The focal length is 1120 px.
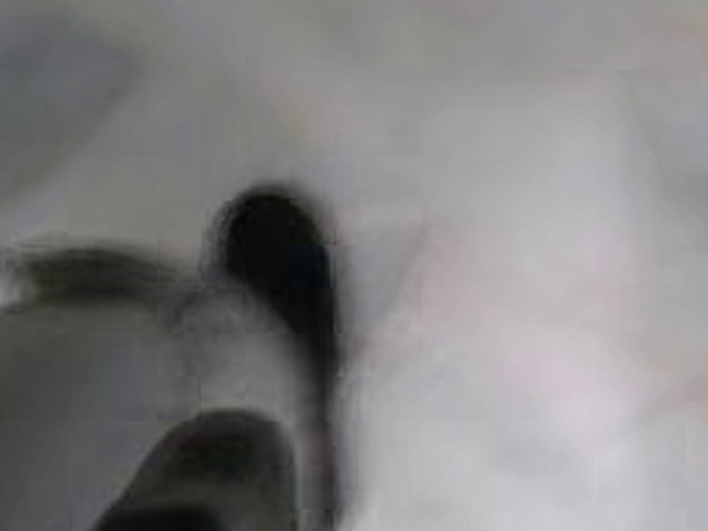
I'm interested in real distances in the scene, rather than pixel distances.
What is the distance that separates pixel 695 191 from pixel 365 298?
0.191m

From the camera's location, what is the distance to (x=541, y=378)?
61.4 cm

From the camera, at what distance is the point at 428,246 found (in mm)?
618

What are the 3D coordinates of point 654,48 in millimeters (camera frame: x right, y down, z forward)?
(163, -117, 605)

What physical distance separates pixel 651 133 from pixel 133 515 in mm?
567

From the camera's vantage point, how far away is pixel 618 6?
0.606 metres

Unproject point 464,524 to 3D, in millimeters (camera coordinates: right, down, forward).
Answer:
(63, 147, 619)

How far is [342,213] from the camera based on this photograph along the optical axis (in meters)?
0.622

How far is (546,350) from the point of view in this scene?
24.16 inches

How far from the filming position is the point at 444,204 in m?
0.617

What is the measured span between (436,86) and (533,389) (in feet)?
0.572

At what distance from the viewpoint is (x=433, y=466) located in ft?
2.035

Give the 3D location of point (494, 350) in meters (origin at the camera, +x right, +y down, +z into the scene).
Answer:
(0.079, 0.048, 0.616)

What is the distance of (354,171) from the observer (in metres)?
0.621

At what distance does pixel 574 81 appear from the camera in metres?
0.609
